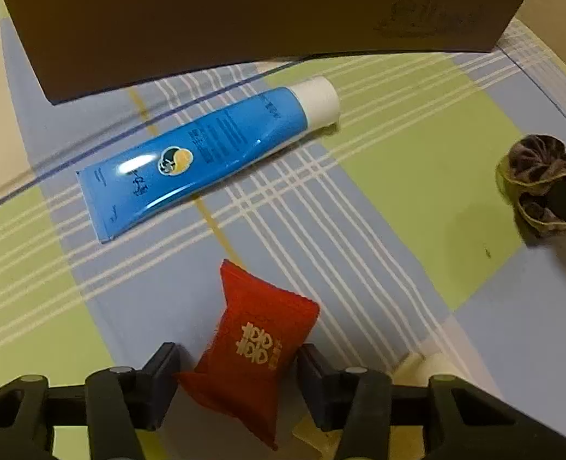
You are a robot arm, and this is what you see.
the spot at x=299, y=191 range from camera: 8.1 inches
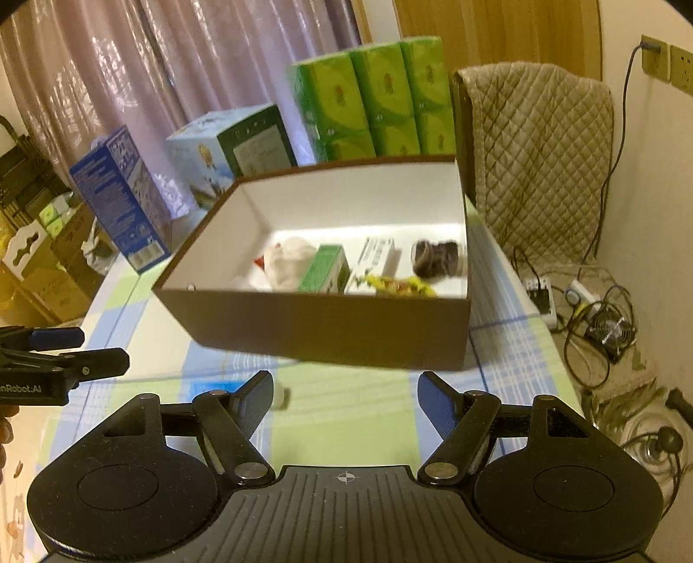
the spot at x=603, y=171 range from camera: 22.3 inches
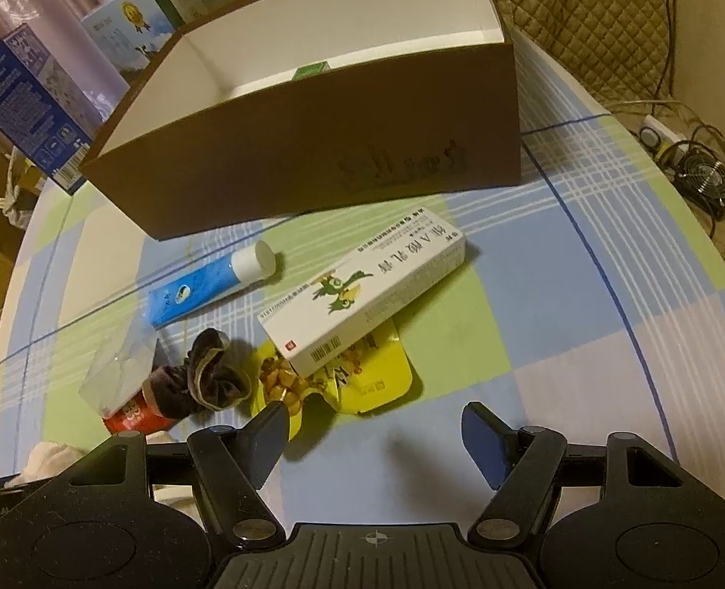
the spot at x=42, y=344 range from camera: 15.4 inches
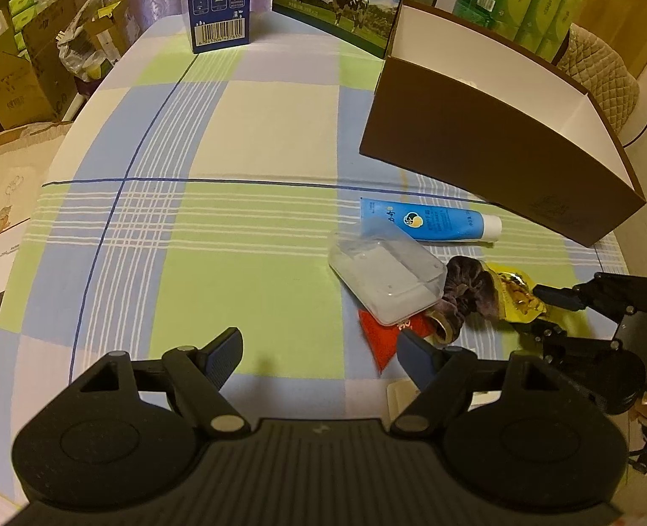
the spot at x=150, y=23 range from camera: 39.6 inches
